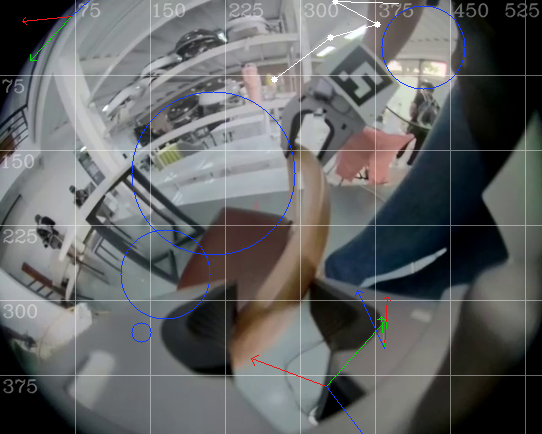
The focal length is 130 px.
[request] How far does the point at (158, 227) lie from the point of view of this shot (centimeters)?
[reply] about 115.0 cm
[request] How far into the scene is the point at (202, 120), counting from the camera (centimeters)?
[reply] about 70.7 cm
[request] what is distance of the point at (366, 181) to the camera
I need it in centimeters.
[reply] about 113.8 cm
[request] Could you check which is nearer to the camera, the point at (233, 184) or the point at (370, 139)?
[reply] the point at (370, 139)
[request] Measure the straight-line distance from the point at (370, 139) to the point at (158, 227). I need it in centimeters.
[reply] about 220.2 cm
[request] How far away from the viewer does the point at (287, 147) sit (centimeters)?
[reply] about 19.9 cm
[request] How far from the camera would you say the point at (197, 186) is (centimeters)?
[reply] about 172.6 cm
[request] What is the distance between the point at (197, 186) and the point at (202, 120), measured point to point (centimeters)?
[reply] about 121.6 cm
